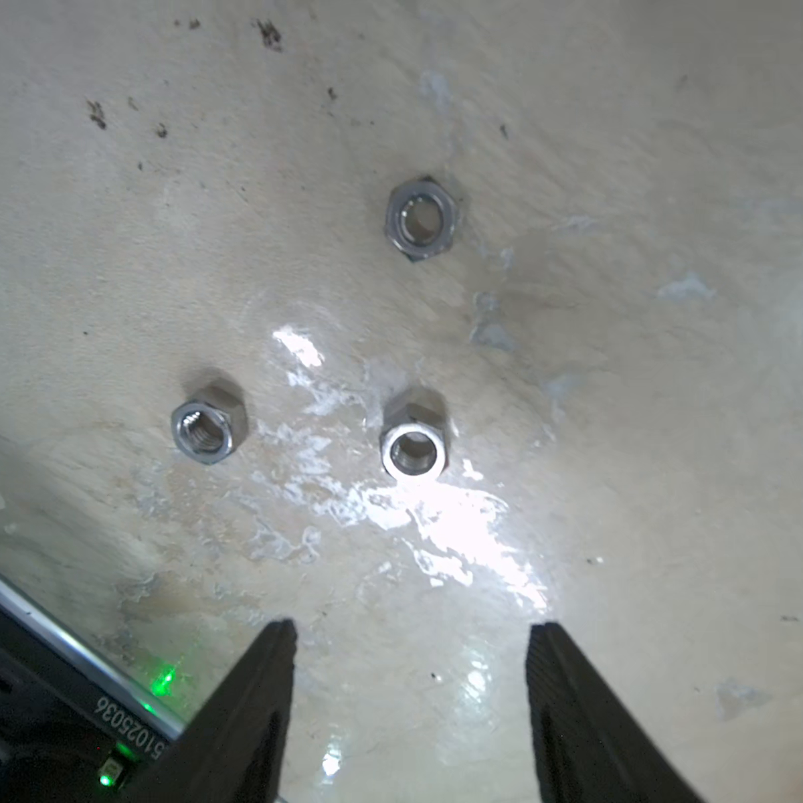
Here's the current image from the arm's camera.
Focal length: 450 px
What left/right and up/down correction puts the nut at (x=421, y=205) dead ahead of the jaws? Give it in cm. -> right by 0.1 centimetres and up by 7.6 centimetres
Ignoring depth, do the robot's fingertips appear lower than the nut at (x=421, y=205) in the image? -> yes
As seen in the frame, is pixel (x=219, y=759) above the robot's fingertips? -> no
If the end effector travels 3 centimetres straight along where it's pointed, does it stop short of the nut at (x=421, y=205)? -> yes
